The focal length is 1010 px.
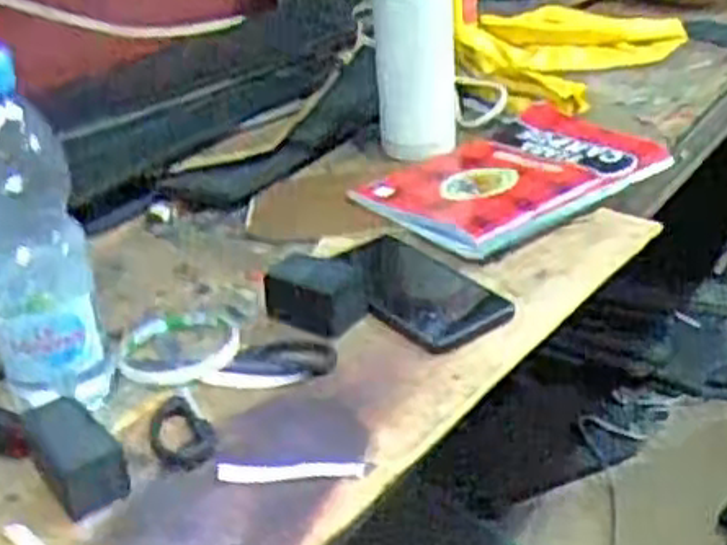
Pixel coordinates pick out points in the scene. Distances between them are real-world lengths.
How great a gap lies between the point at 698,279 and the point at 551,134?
3.662 ft

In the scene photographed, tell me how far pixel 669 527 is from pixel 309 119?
980 mm

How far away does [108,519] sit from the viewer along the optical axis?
1.940ft

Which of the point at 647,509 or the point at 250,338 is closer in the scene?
the point at 250,338

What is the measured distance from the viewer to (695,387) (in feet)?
5.854

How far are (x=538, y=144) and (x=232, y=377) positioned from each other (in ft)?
1.281

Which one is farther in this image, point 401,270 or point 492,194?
point 492,194

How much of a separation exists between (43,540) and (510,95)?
2.092 ft

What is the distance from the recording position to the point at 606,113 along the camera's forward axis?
1028 millimetres

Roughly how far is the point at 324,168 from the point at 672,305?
3.720ft

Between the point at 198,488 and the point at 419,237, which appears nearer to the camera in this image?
the point at 198,488

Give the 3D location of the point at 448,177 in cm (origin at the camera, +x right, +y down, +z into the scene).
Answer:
(7.5, -8.4, 88.3)

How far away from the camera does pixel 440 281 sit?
0.754 meters

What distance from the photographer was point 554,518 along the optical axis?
5.130 feet

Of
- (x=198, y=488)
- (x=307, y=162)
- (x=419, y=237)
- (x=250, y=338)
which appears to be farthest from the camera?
(x=307, y=162)

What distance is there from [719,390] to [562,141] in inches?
40.96

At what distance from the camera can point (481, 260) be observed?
78.8cm

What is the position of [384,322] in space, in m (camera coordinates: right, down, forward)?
(0.016, 0.036, 0.730)

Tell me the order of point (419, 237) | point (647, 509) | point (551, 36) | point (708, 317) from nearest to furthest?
point (419, 237) < point (551, 36) < point (647, 509) < point (708, 317)

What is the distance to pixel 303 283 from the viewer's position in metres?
0.718

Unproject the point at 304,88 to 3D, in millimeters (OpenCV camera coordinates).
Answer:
(-56, -180, 996)

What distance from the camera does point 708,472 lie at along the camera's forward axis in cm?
167.5

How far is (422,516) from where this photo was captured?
1466mm
